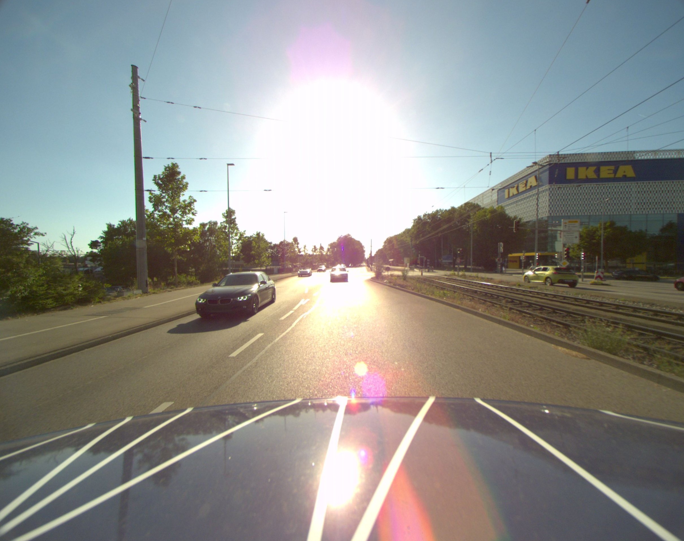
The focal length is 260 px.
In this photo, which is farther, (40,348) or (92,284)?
(92,284)

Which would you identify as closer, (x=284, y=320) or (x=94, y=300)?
(x=284, y=320)

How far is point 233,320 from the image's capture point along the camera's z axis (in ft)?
27.5

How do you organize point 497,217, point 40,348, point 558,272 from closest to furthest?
point 40,348 → point 558,272 → point 497,217

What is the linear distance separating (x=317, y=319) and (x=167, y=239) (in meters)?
15.1

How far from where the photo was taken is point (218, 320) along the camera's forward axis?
8590mm

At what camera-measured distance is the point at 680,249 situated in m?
67.9

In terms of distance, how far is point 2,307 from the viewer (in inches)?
315

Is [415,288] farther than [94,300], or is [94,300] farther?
[415,288]

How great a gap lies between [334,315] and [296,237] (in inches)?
2300

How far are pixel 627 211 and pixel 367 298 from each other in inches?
3802

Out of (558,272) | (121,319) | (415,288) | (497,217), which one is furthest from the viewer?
(497,217)

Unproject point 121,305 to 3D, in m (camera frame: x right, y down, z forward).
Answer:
(-9.22, 1.47, 10.92)

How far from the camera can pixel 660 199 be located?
6768 centimetres

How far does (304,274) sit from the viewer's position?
3877 centimetres

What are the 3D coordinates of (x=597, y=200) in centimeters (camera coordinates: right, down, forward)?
(6963, -1907, 6903)

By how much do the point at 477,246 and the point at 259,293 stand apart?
68.5 metres

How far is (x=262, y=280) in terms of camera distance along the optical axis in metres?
10.4

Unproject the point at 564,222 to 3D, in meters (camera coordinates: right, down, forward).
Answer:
(22.38, -4.82, 25.48)

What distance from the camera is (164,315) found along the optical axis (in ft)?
30.1

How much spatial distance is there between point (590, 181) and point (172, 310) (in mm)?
98049

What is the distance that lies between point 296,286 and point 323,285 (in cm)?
229

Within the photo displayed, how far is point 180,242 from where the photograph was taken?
1779 cm
